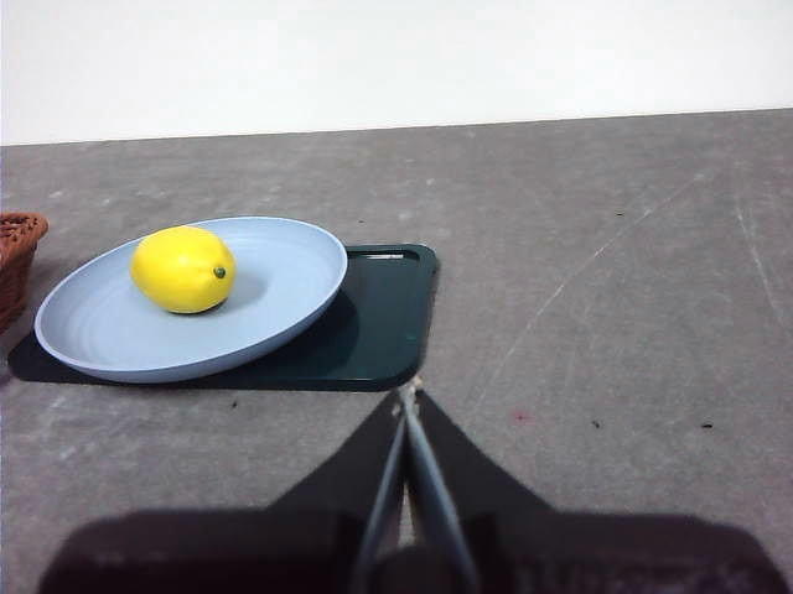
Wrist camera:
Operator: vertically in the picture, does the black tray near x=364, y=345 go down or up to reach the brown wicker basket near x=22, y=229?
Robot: up
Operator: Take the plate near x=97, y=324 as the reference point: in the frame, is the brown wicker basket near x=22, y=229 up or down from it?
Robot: up
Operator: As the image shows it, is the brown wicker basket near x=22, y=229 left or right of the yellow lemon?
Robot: left
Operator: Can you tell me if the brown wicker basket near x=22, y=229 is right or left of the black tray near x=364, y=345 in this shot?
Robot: left
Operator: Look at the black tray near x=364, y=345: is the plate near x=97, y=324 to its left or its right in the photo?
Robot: left
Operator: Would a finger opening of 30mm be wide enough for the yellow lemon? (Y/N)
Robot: N
